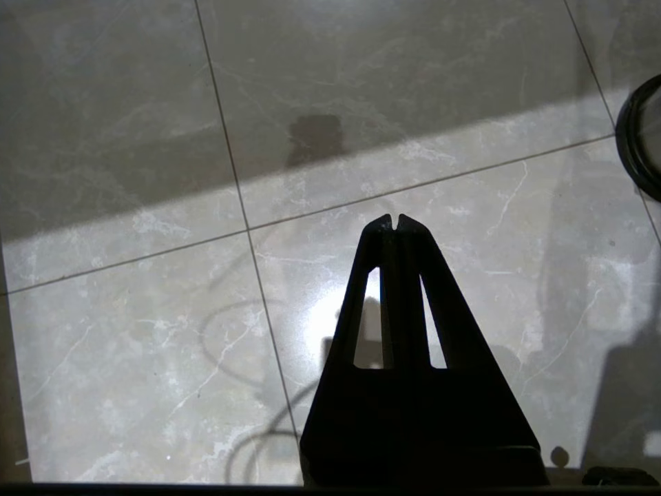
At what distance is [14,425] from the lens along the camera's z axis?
0.669m

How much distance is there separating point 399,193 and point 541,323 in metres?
0.289

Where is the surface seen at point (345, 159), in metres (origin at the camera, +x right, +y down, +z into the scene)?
(0.025, -0.140, 0.717)

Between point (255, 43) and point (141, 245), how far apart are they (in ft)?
1.247

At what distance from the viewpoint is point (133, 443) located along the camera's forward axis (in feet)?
2.144

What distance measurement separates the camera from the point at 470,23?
754 mm

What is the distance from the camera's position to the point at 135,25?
78.5 cm

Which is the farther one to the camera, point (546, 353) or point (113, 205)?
point (113, 205)

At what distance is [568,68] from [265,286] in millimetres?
607

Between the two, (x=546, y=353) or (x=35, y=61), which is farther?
(x=35, y=61)

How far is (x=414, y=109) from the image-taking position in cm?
72.7

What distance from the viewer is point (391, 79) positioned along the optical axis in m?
0.740

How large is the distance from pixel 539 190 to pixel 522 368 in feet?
0.897

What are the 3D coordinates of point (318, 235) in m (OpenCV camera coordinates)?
(-0.018, -0.018, 0.695)

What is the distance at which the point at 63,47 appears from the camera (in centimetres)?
78.3

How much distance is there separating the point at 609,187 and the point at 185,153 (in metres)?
0.670

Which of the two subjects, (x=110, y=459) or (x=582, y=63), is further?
(x=582, y=63)

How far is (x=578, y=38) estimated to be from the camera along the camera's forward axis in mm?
739

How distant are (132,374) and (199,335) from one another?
0.110 m

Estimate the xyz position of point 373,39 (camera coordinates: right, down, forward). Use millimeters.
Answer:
(73, -348, 756)

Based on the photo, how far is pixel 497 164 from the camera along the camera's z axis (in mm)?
702
